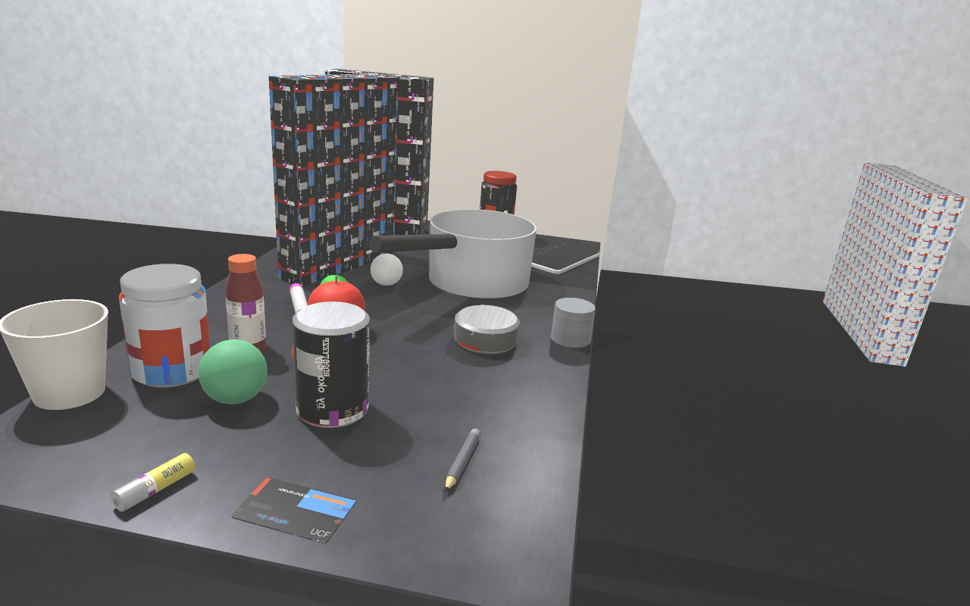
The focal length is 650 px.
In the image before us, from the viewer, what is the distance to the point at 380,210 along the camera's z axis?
109.5cm

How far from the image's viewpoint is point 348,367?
2.076 feet

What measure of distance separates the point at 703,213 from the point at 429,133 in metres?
3.00

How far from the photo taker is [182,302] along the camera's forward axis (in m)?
0.67

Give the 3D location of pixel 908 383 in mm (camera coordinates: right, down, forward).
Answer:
(1890, 360, 2919)

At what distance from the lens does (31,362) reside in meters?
0.62

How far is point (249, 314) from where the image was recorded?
0.76m

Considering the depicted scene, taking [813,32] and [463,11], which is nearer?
[463,11]

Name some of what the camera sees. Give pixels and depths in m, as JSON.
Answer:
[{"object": "marker", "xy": [298, 297], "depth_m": 0.905}, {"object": "pen", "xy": [462, 458], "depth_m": 0.609}]

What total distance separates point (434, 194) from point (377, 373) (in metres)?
0.73

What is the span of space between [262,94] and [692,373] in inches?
111.40

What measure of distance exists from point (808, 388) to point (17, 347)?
2.87 metres

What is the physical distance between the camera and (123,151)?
398.9 cm

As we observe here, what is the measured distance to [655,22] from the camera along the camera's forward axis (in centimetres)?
348.8

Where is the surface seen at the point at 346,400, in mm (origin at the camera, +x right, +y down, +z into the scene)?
(-137, 96, 645)

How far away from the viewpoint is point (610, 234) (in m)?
3.95

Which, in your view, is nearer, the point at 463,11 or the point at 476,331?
the point at 476,331

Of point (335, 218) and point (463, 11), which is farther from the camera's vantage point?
point (463, 11)
